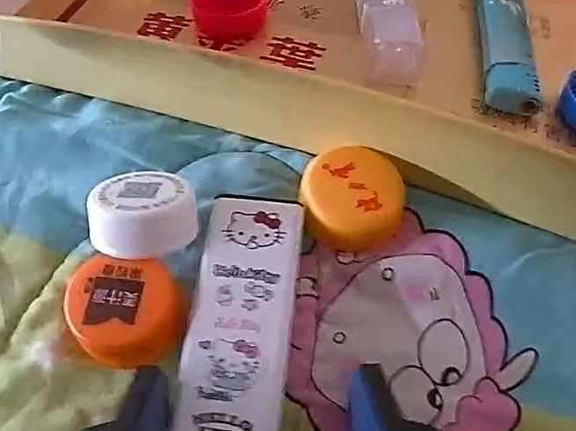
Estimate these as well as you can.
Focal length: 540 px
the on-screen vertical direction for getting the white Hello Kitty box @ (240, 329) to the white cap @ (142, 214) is up
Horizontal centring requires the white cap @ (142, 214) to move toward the right.
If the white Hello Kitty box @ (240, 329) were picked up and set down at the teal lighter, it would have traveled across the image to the right.
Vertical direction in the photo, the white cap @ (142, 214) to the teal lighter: up.
